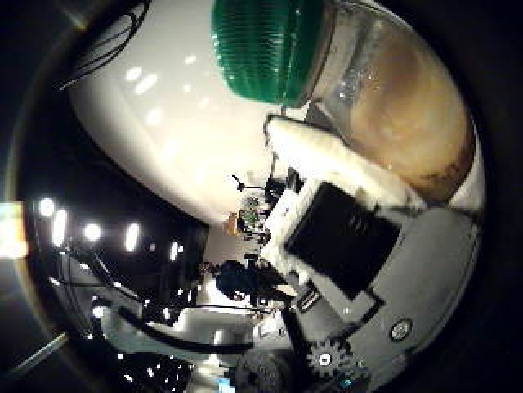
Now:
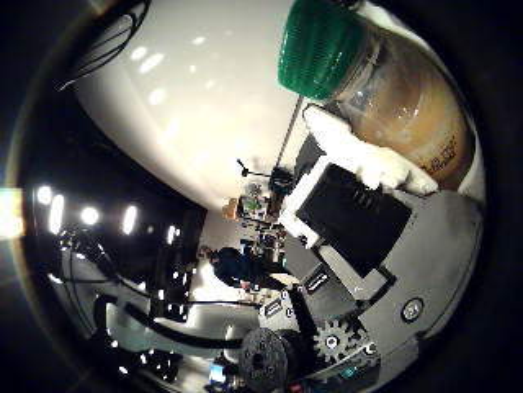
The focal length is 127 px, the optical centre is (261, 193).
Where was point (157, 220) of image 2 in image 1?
[159, 236]
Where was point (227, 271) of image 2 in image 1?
[229, 284]
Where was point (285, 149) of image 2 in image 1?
[276, 161]
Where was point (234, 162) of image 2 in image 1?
[230, 178]
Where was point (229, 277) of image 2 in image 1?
[231, 290]
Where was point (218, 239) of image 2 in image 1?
[220, 254]
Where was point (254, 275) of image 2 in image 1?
[256, 288]
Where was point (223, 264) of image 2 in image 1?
[223, 277]
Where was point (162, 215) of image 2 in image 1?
[164, 231]
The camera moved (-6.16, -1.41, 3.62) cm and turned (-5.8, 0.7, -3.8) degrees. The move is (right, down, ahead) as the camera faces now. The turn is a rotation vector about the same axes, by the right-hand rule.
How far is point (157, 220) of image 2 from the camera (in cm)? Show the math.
Match in image 1: (159, 236)
Lens distortion: too large to triangulate
Depth ≈ 296.8 cm
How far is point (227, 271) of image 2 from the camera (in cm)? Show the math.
Match in image 1: (229, 284)
Lens distortion: too large to triangulate
Depth ≈ 153.0 cm
